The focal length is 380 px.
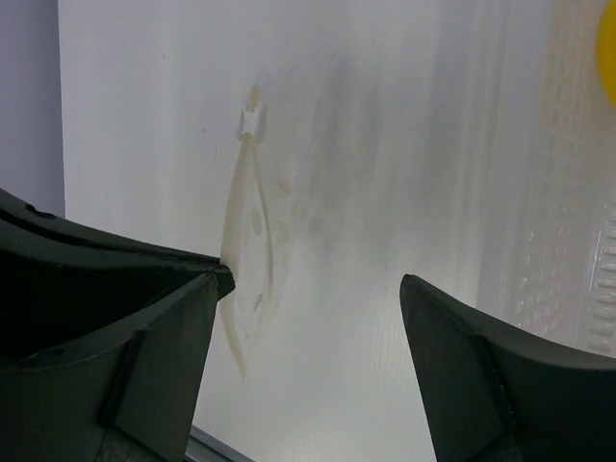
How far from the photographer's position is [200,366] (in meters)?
0.129

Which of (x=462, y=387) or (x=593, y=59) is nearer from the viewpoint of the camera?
(x=462, y=387)

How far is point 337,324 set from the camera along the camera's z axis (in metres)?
0.320

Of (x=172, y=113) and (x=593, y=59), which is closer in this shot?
(x=593, y=59)

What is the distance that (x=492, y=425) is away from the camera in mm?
76

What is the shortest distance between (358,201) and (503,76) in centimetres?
12.8

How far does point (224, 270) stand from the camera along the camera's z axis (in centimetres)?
16.9

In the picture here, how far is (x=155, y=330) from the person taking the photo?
0.093m

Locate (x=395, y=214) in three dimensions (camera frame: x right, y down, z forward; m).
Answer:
(0.062, -0.016, 0.283)

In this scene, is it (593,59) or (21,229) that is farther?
(593,59)

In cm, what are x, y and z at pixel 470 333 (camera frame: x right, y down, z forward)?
(3.7, 2.3, 8.8)

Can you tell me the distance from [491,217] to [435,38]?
0.419 ft

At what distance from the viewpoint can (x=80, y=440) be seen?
6.5cm

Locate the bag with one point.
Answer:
(244, 290)

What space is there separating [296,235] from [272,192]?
0.047m

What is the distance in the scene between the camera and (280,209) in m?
0.342

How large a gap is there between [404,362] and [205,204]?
249 mm

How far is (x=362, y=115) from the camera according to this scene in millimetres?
290
